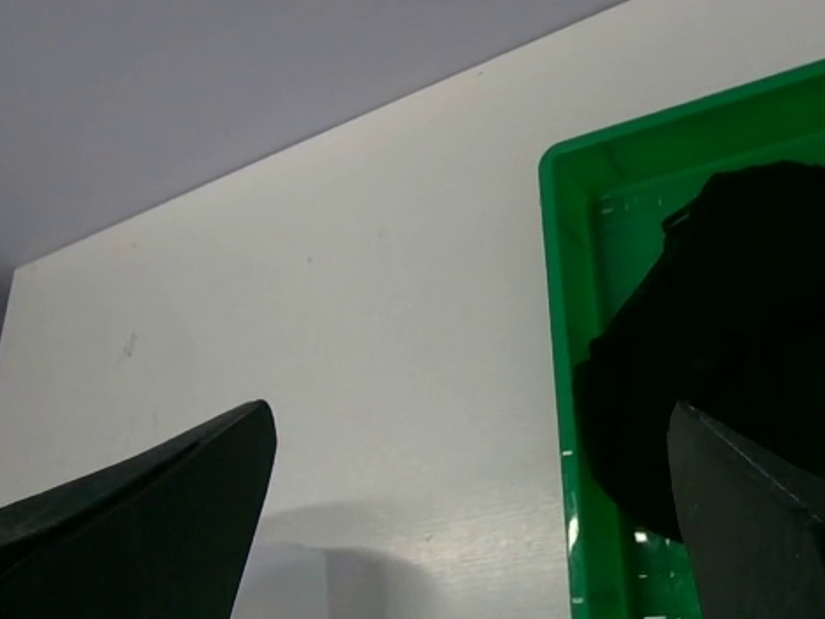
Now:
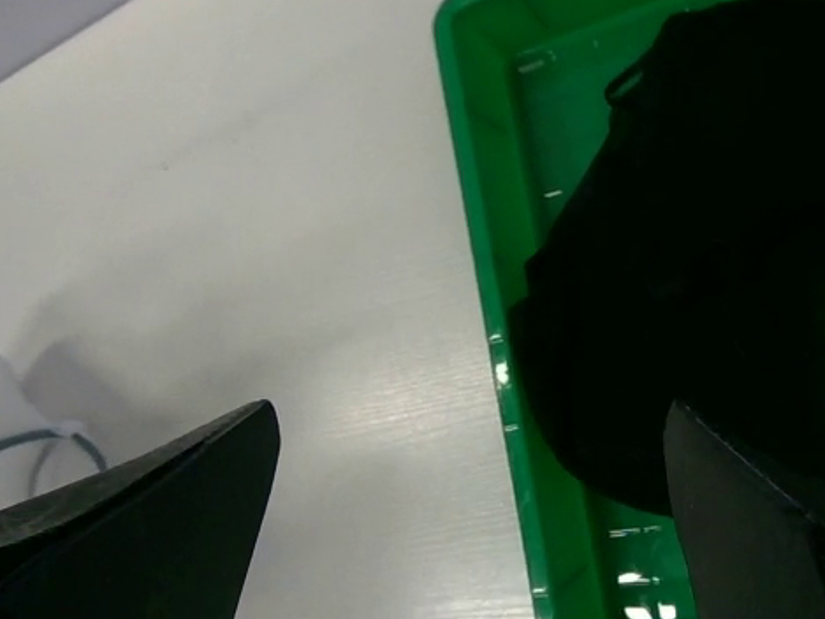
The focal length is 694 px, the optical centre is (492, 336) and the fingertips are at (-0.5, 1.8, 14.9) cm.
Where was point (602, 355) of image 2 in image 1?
[644, 412]
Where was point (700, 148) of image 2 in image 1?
[732, 264]
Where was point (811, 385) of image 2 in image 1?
[811, 443]
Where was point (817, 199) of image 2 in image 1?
[820, 304]
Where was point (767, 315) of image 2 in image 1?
[778, 386]
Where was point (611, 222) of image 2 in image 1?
[660, 315]
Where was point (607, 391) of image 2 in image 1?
[646, 440]
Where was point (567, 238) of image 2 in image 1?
[624, 323]
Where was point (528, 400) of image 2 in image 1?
[582, 438]
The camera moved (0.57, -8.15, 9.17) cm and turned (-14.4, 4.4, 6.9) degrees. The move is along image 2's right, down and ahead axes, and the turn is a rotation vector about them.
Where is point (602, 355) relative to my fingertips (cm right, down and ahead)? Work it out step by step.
In image 1: (644, 412)
Lens distortion: small
With the camera's turn undone = (644, 412) rotated by (14.4, -4.4, -6.9) degrees = (587, 222)
Disparity in y = 222 - 355 = -133 px
Pixels from centre = 222 - 336 = -114 px
Depth = (focal length · move down - pixels from centre · move ahead) / disparity = (694 · (-8.15) - (-114) · 9.17) / (-133) = (-5656.1 - (-1045.38)) / (-133) = -4610.72 / (-133) = 34.7 cm
Right of the camera = (x - centre x) · depth / focal length = (602 - 492) · 34.7 / 694 = 5.5 cm
Down from the camera = (y - centre y) · depth / focal length = (355 - 336) · 34.7 / 694 = 1.0 cm
Offset = (right, down, depth) - fingertips = (5.5, 1.0, 34.7) - (-0.5, 1.8, 14.9) = (6.0, -0.8, 19.8) cm
Would closing now pinch that exact spot? no
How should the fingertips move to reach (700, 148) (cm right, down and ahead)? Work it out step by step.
In image 1: (732, 264)
Lens distortion: small
With the camera's turn undone = (732, 264) rotated by (14.4, -4.4, -6.9) degrees = (666, 56)
Disparity in y = 56 - 148 = -92 px
Pixels from centre = 56 - 336 = -280 px
Depth = (focal length · move down - pixels from centre · move ahead) / disparity = (694 · (-8.15) - (-280) · 9.17) / (-92) = (-5656.1 - (-2567.6)) / (-92) = -3088.5 / (-92) = 33.6 cm
Right of the camera = (x - centre x) · depth / focal length = (700 - 492) · 33.6 / 694 = 10.1 cm
Down from the camera = (y - centre y) · depth / focal length = (148 - 336) · 33.6 / 694 = -9.1 cm
Offset = (right, down, depth) - fingertips = (10.1, -9.1, 33.6) - (-0.5, 1.8, 14.9) = (10.6, -10.9, 18.7) cm
Would closing now pinch that exact spot? no
